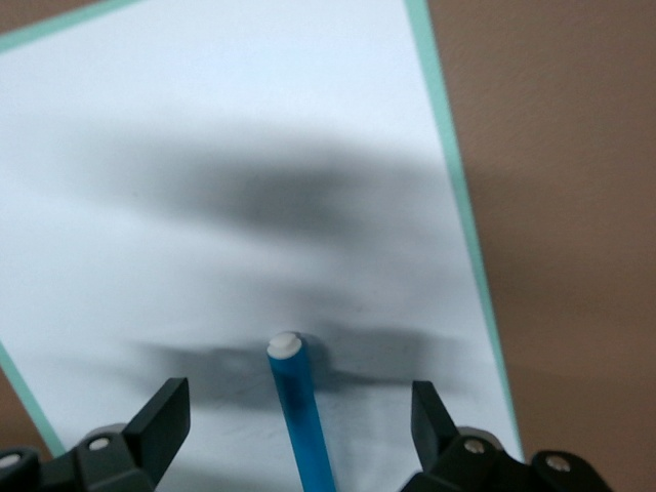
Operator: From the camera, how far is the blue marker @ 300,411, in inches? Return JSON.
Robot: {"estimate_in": 6.9}
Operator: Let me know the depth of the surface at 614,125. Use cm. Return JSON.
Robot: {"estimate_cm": 16.3}
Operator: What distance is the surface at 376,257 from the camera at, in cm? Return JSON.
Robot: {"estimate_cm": 17.2}
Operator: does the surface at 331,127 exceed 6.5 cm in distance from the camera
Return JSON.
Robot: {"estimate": true}
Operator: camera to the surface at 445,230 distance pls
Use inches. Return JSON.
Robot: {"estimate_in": 6.7}
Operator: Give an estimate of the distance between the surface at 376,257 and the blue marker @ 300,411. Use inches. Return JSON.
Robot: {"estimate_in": 3.0}
